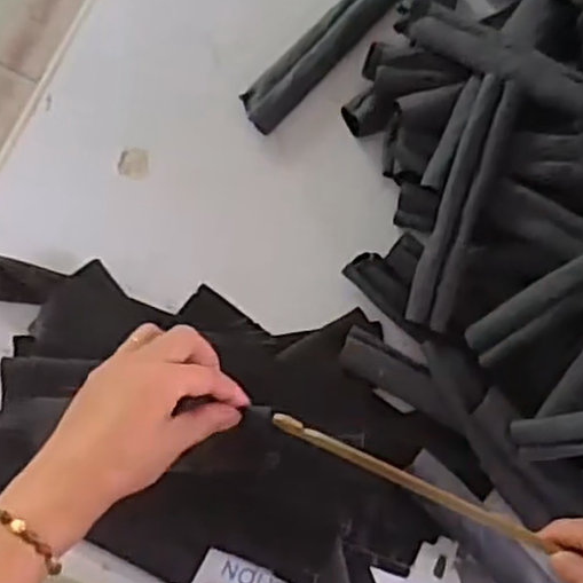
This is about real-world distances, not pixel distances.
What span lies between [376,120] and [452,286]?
0.152 m

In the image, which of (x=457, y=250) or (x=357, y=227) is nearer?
(x=457, y=250)

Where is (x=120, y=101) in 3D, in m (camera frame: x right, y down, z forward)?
(-0.133, -0.149, 0.663)

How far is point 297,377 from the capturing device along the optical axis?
2.021 ft

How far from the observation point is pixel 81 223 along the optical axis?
0.642m

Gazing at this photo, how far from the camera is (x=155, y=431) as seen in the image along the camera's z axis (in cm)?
48.1

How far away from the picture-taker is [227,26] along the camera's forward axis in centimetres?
68.6

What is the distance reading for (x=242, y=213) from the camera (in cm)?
66.4

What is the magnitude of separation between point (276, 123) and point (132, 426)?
302 mm

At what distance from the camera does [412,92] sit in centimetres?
63.6

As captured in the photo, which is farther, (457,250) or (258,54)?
(258,54)

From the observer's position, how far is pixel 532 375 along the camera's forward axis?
59.0cm

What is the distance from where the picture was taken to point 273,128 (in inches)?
26.35

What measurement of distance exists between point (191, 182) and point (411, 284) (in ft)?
0.640

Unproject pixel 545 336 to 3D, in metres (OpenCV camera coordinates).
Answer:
(0.187, 0.033, 0.580)

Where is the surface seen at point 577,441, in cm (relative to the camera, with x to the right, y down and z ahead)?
(20.5, 10.7, 55.9)

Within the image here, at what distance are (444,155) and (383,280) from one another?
105 mm

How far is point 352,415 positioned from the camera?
0.630 meters

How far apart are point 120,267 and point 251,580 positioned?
0.850 feet

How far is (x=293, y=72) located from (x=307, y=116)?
0.036 meters

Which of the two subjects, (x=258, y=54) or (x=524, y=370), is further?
(x=258, y=54)
